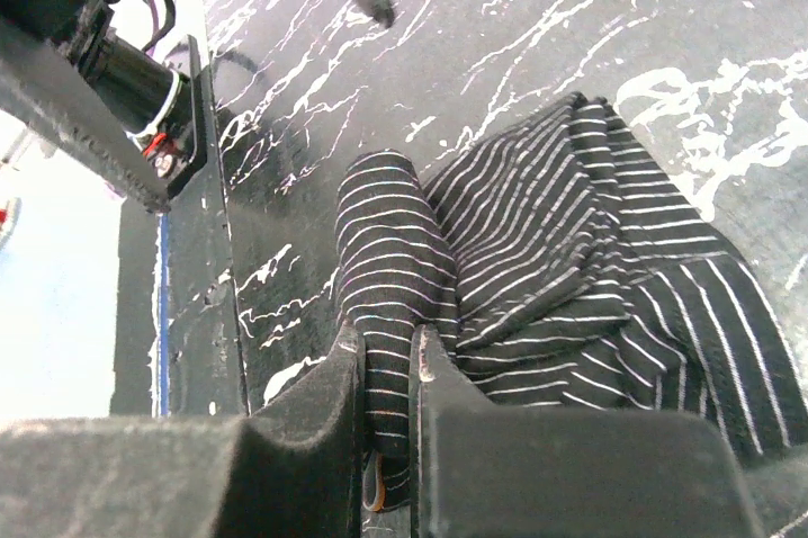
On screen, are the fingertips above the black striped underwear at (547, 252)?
No.
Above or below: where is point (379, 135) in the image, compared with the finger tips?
Above.
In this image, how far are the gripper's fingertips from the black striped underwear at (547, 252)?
51mm.
